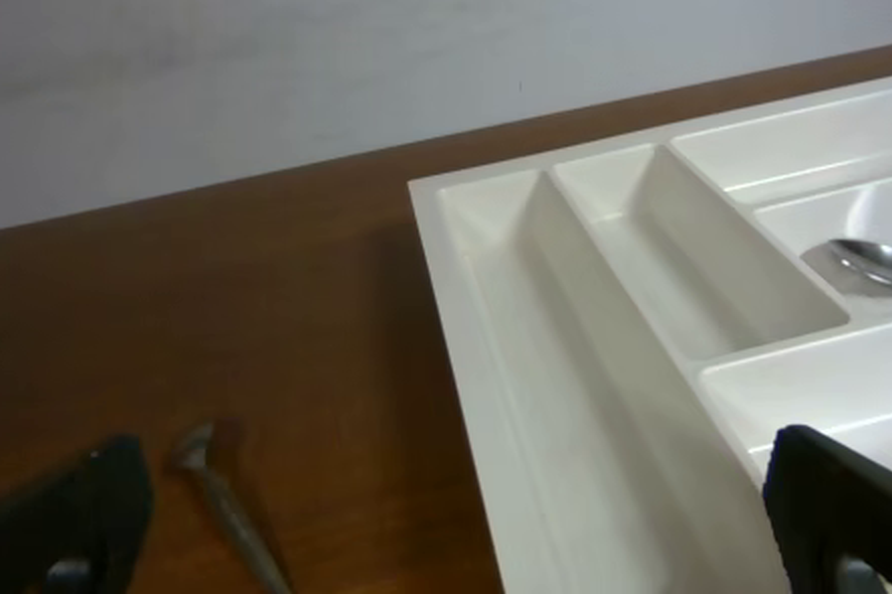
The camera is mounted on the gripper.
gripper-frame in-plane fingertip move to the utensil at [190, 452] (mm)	left 134, down 165
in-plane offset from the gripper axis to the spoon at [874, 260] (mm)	right 231, down 101
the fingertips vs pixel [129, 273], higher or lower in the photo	lower
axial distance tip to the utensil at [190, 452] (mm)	169
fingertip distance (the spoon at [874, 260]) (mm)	355
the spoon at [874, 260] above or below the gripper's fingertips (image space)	above
